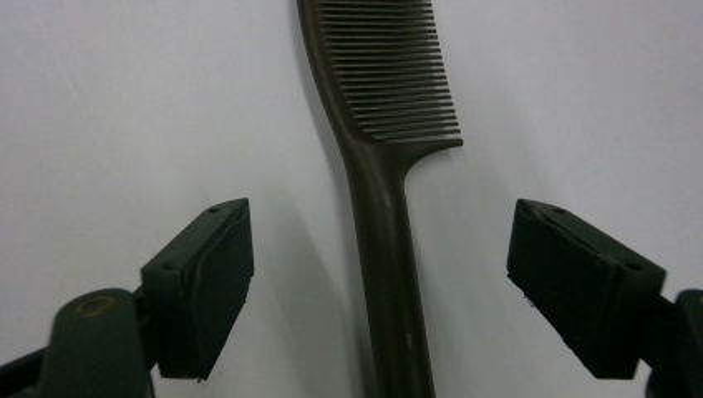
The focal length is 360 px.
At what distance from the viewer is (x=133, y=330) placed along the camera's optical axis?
5.2 centimetres

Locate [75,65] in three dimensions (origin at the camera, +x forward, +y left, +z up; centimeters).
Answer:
(12.0, 9.3, 4.5)

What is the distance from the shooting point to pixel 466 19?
0.145 m

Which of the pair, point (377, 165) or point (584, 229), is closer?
point (584, 229)

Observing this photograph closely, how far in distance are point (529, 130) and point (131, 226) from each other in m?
0.153

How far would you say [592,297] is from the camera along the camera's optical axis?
6.9cm

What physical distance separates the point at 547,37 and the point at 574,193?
66 millimetres

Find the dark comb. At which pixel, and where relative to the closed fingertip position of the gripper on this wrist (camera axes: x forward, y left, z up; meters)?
(385, 166), offset (0.010, -0.003, 0.017)

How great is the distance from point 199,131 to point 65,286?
2.60 inches

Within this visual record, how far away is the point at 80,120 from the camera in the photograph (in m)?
0.120

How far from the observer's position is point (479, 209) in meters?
0.141

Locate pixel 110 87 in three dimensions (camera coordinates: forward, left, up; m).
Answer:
(0.122, 0.082, 0.038)

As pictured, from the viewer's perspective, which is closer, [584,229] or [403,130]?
[584,229]

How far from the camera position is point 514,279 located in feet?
0.308

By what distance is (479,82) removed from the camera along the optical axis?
0.473ft

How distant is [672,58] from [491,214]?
113 millimetres

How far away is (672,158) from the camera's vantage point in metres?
0.157

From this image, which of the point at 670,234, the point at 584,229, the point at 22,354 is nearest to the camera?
the point at 584,229
